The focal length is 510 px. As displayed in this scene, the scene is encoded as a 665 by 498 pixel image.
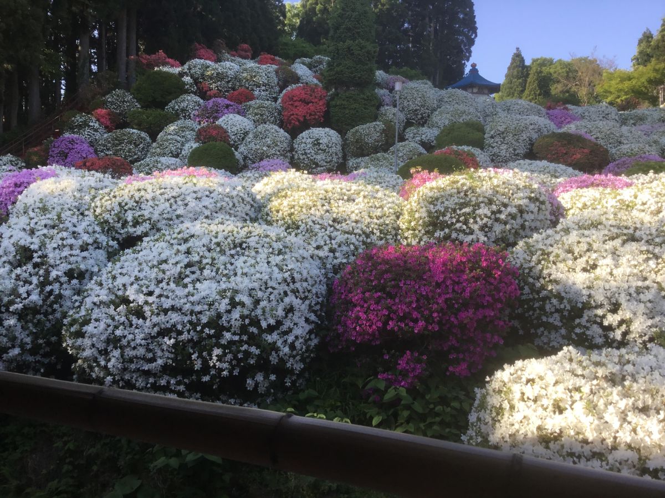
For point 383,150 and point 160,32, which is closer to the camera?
point 383,150

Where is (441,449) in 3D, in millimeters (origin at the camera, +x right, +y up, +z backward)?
(326, -598, -1510)

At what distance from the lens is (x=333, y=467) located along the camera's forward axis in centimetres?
166

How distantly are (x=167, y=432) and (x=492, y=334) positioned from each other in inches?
114

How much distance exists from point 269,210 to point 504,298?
10.8 feet

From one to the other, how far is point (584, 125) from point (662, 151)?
255 cm

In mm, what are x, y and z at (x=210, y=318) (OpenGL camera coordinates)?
(-901, -515, -3754)

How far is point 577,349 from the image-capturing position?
4086mm

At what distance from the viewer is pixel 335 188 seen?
6.47m

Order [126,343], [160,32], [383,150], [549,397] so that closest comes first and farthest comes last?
[549,397] < [126,343] < [383,150] < [160,32]

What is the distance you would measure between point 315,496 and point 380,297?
1.58 metres

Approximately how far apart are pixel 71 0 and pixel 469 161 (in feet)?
54.1

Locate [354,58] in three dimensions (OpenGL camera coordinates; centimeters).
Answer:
(85, 742, -1969)

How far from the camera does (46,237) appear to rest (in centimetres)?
500

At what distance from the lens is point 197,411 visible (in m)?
1.83

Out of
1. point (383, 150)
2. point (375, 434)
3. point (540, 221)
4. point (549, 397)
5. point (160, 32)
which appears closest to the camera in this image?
point (375, 434)

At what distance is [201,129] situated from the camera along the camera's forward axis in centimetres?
1655

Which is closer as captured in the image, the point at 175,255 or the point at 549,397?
the point at 549,397

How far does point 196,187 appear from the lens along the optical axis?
6188 mm

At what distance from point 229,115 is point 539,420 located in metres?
16.7

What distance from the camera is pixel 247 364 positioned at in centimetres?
382

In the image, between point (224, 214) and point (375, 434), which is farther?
point (224, 214)

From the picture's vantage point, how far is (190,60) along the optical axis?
947 inches
